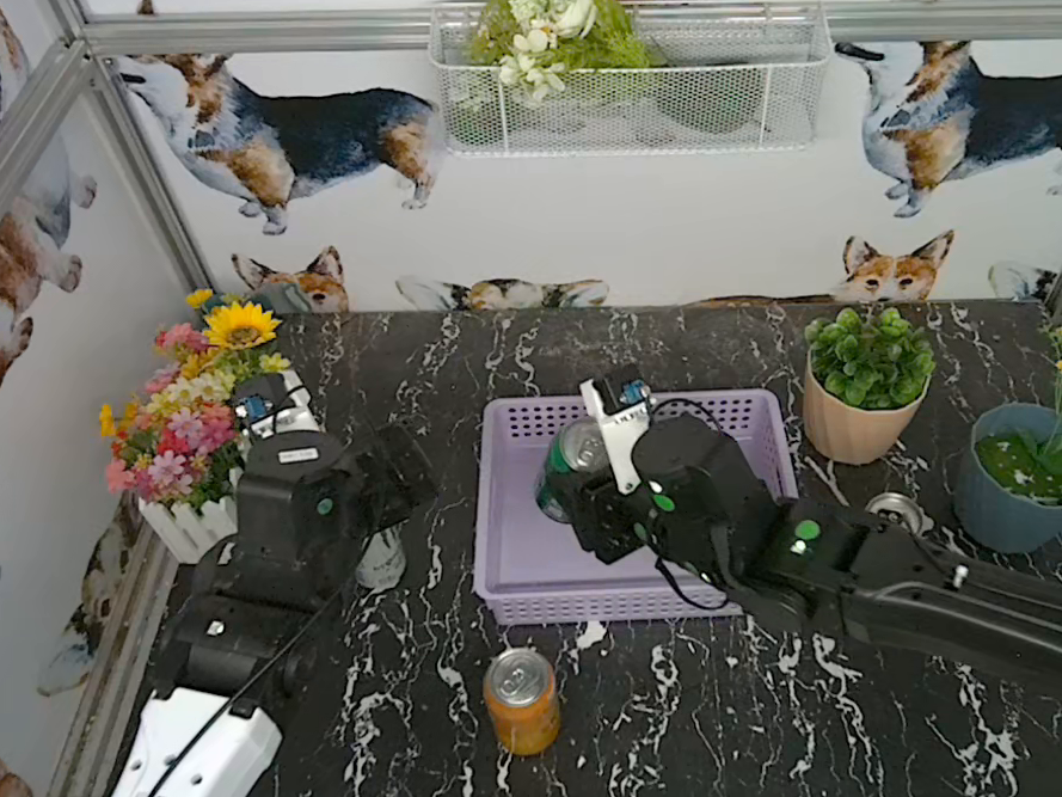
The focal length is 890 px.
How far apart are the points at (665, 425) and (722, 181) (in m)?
0.602
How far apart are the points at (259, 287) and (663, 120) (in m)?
0.616
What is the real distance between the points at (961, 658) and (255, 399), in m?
0.490
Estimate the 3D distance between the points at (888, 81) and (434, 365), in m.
0.659
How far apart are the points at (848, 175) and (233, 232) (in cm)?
79.4
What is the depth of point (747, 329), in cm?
122.8
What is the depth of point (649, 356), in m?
1.196
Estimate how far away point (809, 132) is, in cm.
95.7
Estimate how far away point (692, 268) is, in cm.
124.6
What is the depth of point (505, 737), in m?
0.834
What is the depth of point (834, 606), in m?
0.547
